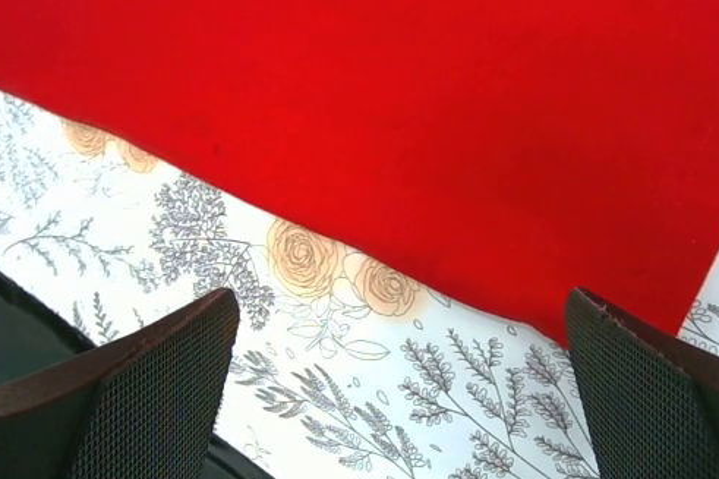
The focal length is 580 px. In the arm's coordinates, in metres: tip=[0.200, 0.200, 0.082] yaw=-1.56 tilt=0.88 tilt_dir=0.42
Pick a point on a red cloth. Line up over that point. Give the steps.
Red cloth: pixel (507, 81)
Spot straight below the gripper: (484, 264)
Offset right in the image ≈ 0.009 m
Offset up in the image ≈ 0.065 m
Image right, in the arm's axes = (cos(yaw), sin(yaw)) = (cos(-1.56), sin(-1.56)) = (0.011, -1.000)
Image up, in the arm's axes = (-sin(yaw), cos(yaw)) = (1.000, 0.011)
Move = offset right × image right + offset up × image up = 0.009 × (0.011, -1.000) + 0.065 × (1.000, 0.011) = (0.065, -0.008) m
Goal = tip + move = (0.200, 0.200) + (0.065, -0.008) = (0.265, 0.192) m
Distance to move = √(0.065² + (-0.008)²) = 0.065 m
Lined up to begin with (within 0.02 m)? 0.065 ≥ 0.02, so no
